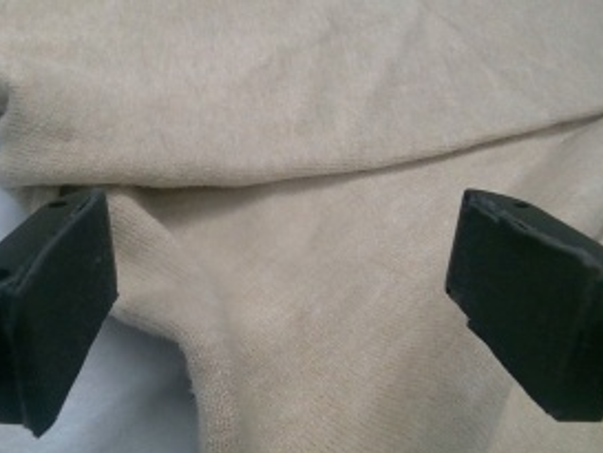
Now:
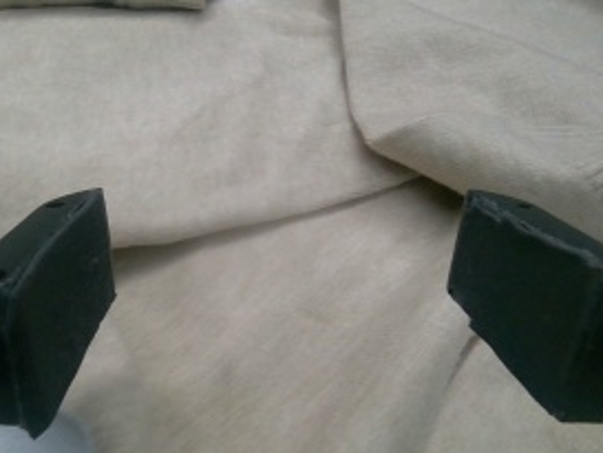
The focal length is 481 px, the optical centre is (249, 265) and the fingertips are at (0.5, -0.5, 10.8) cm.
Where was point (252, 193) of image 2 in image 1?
[324, 144]
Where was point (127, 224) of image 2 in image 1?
[203, 162]
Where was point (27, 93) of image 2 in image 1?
[93, 30]
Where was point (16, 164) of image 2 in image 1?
[92, 93]
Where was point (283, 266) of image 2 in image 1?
[354, 218]
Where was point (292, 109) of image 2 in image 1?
[359, 67]
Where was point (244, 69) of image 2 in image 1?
[310, 24]
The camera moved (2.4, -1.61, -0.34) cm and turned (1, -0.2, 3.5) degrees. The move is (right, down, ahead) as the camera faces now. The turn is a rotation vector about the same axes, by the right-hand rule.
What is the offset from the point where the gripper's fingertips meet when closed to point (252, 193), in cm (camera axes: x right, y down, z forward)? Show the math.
In image 1: (324, 144)
Lens distortion: small
Corrected for the turn = (324, 144) rotated by (-1, 0.2, -3.5) degrees = (318, 148)
Disparity in x = 318 − 252 = 66 px
Pixels from centre = 318 − 249 = 69 px
Depth = (focal length × move right − pixels from centre × move ahead) / disparity = (481 × 2.4 − 69 × (-0.34)) / 66 = (1154.4 − (-23.46)) / 66 = 1177.86 / 66 = 17.8 cm
Right of the camera = (x − centre x) × depth / focal length = (252 − 249) × 17.8 / 481 = 0.1 cm
Down from the camera = (y − centre y) × depth / focal length = (193 − 265) × 17.8 / 481 = -2.7 cm
From the fingertips = (right, down, depth) − fingertips = (0.1, -2.7, 17.8) − (0.5, -0.5, 10.8) = (-0.4, -2.2, 7.0) cm
Would closing now pinch that exact spot? no
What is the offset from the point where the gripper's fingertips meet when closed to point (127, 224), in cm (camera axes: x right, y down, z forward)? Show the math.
In image 1: (203, 162)
Lens distortion: small
Corrected for the turn = (203, 162) rotated by (-1, 0.2, -3.5) degrees = (199, 174)
Disparity in x = 199 − 127 = 72 px
Pixels from centre = 199 − 249 = -50 px
Depth = (focal length × move right − pixels from centre × move ahead) / disparity = (481 × 2.4 − (-50) × (-0.34)) / 72 = (1154.4 − 17) / 72 = 1137.4 / 72 = 15.8 cm
Right of the camera = (x − centre x) × depth / focal length = (127 − 249) × 15.8 / 481 = -4.0 cm
Down from the camera = (y − centre y) × depth / focal length = (224 − 265) × 15.8 / 481 = -1.3 cm
From the fingertips = (right, down, depth) − fingertips = (-4.0, -1.3, 15.8) − (0.5, -0.5, 10.8) = (-4.5, -0.8, 5.0) cm
Would closing now pinch that exact spot? no
